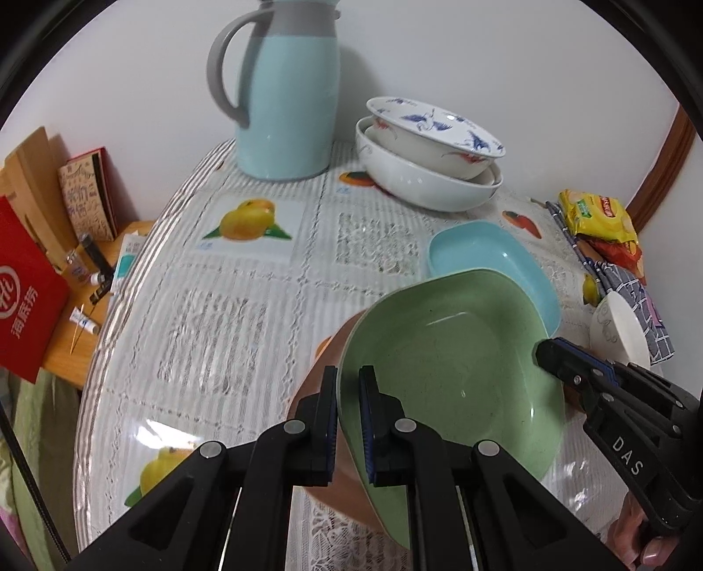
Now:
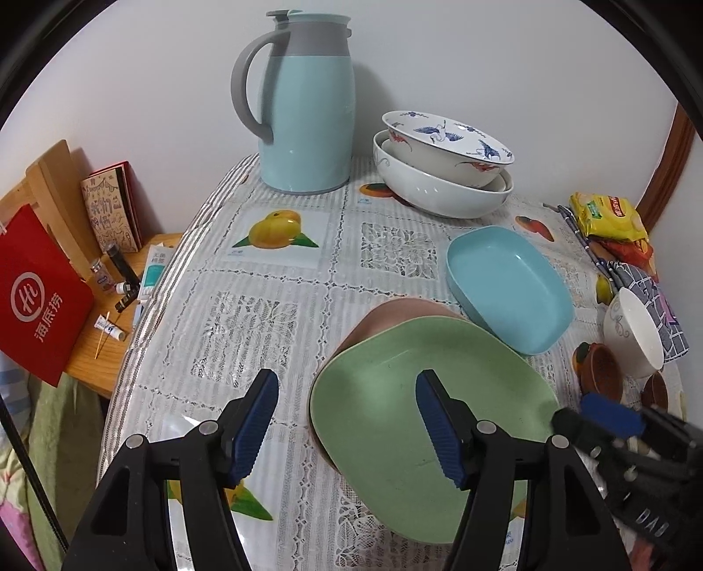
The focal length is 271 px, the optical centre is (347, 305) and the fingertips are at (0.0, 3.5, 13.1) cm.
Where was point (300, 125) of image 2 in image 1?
[278, 109]
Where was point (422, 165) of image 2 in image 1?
[406, 154]
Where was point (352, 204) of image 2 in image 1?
[330, 193]
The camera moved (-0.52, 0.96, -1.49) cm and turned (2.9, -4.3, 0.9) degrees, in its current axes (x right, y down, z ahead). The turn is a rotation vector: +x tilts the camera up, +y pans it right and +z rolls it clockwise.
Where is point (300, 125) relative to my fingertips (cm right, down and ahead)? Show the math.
Same point in image 1: (278, 109)
Lens distortion: too large to triangulate
Estimated depth ≈ 24.8 cm
Right of the camera ≈ -5.1 cm
Down from the camera ≈ -19.9 cm
Offset = (right, down, depth) - fingertips = (-5.1, -19.9, 24.8) - (0.0, 3.5, 13.1) = (-5.1, -23.4, 11.7) cm
Would the fingertips close on that exact spot? no
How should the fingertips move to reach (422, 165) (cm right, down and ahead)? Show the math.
Same point in image 1: (406, 154)
Lens distortion: too large to triangulate
Estimated depth ≈ 26.5 cm
Right of the camera ≈ 8.4 cm
Down from the camera ≈ -15.7 cm
Offset = (right, down, depth) - fingertips = (8.4, -15.7, 26.5) - (0.0, 3.5, 13.1) = (8.4, -19.2, 13.4) cm
Would the fingertips close on that exact spot? no
